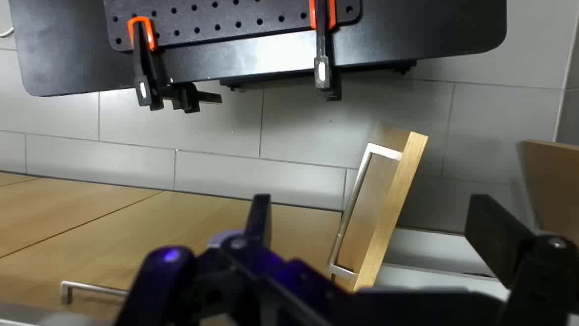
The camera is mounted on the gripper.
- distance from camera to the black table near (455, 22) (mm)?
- 394mm
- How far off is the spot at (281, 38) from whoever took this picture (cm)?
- 43.3cm
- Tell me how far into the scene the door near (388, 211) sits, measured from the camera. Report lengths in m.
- 0.405m
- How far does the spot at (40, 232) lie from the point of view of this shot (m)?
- 0.845m
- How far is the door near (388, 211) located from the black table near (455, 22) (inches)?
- 8.6in
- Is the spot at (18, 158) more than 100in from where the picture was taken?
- No
